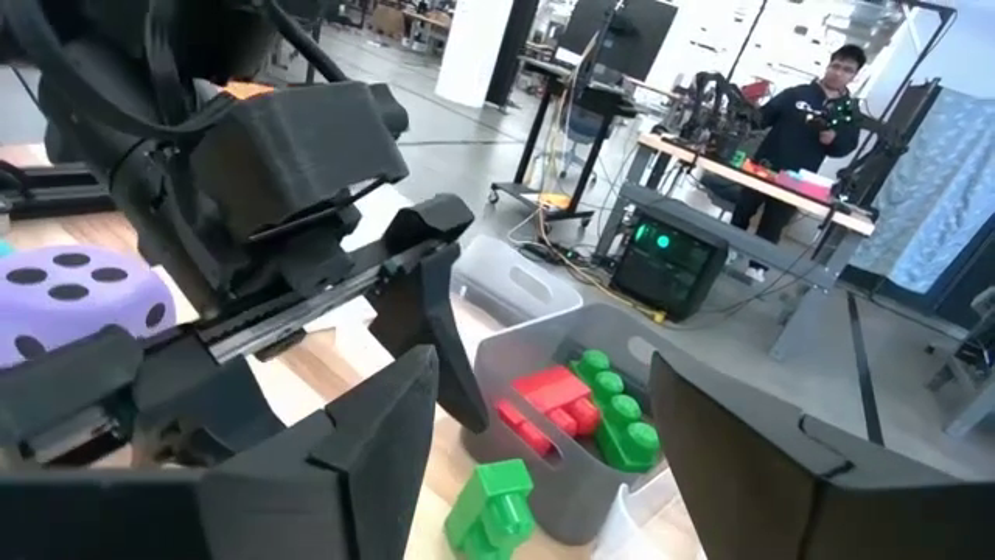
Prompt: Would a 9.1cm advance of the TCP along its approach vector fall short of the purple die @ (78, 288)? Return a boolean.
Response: True

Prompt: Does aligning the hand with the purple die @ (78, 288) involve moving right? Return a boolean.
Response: False

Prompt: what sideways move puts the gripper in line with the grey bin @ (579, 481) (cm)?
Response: Approximately 3.9cm to the right.

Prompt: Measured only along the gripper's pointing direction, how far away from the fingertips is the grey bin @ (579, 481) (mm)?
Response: That'd be 152mm.

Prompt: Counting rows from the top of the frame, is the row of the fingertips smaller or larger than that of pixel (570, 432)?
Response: The row number is smaller for the fingertips.

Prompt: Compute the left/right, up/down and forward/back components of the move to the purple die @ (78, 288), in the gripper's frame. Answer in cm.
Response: Move 24.9cm to the left, 4.8cm down and 16.9cm forward.

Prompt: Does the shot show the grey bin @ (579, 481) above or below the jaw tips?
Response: In the shot, the grey bin @ (579, 481) is below the jaw tips.

